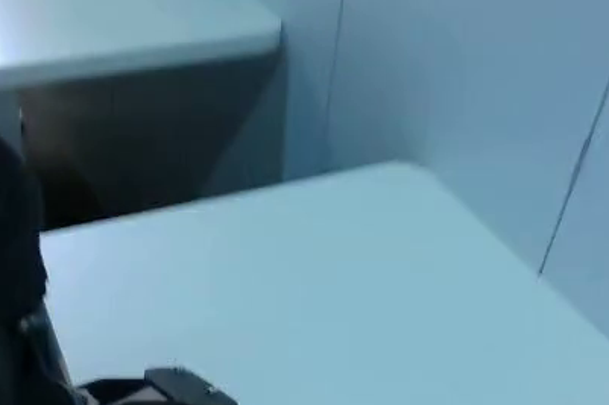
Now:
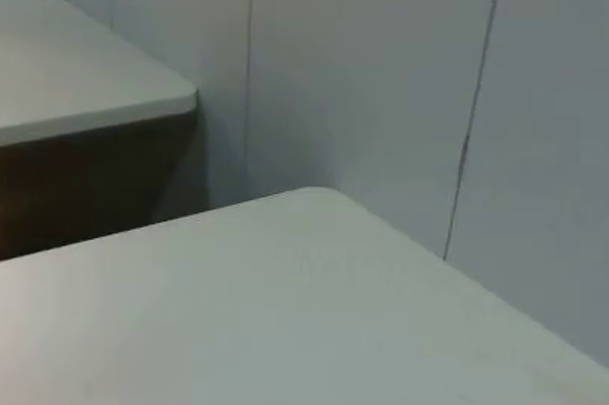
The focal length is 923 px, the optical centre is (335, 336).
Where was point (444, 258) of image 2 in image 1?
[539, 273]
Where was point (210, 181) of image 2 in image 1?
[288, 124]
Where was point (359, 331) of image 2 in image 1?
[433, 360]
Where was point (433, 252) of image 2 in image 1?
[528, 261]
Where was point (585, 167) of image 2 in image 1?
out of view
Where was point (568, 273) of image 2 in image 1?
out of view
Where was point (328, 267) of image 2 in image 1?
[407, 271]
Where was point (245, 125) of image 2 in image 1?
[332, 73]
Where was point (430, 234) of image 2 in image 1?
[527, 240]
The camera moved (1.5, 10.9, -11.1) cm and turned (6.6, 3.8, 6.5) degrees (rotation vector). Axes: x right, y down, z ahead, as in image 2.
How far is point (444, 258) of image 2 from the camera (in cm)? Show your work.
Match in image 1: (539, 273)
Lens distortion: small
Without the rotation = (539, 273) rotated by (-6.6, -3.8, -6.5) degrees = (473, 360)
Parallax in y = 360 - 258 = 102 px
Pixels from centre = 360 - 336 = 24 px
Depth = (focal length · move down - pixels from centre · move ahead) / parallax = (923 · 10.9 - 24 · (-11.1)) / 102 = (10060.7 - (-266.4)) / 102 = 10327.1 / 102 = 101.2 cm
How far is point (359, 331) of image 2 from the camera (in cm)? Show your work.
Match in image 1: (433, 360)
Lens distortion: small
Without the rotation = (433, 360) rotated by (-6.6, -3.8, -6.5) degrees = (380, 459)
Parallax in y = 459 - 331 = 128 px
Pixels from centre = 459 - 336 = 123 px
Depth = (focal length · move down - pixels from centre · move ahead) / parallax = (923 · 10.9 - 123 · (-11.1)) / 128 = (10060.7 - (-1365.3)) / 128 = 11426 / 128 = 89.3 cm
